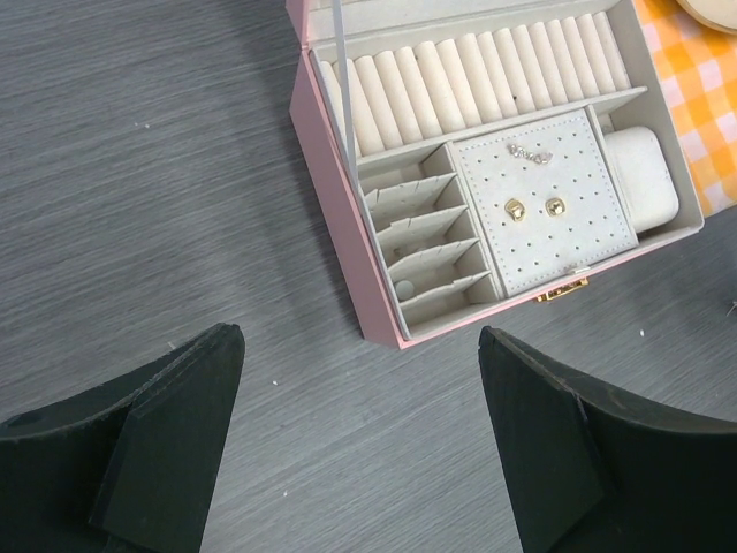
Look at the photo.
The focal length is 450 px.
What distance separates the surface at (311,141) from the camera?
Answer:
0.281 m
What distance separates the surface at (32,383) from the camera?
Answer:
0.264 m
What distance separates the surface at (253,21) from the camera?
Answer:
0.314 m
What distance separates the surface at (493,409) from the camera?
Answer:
0.131 m
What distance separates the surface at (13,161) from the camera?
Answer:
0.269 m
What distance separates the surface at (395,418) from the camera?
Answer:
0.320 m
